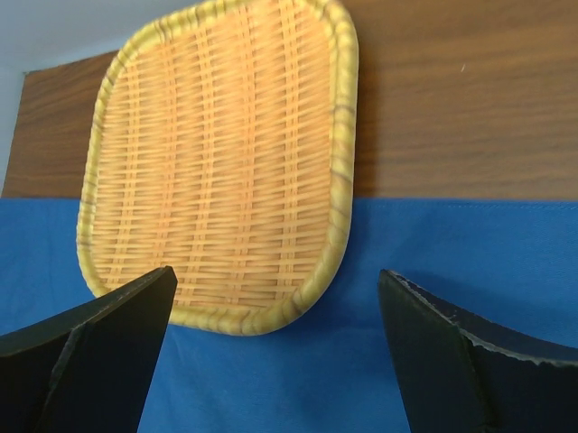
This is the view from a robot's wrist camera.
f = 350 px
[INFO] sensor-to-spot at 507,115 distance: 163 mm.
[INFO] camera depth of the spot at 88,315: 91 mm.
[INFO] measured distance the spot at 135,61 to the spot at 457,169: 248 mm.
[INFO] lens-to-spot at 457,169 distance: 168 mm.
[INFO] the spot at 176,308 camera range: 207 mm.
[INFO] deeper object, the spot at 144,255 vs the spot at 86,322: The spot at 144,255.
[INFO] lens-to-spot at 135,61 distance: 272 mm.
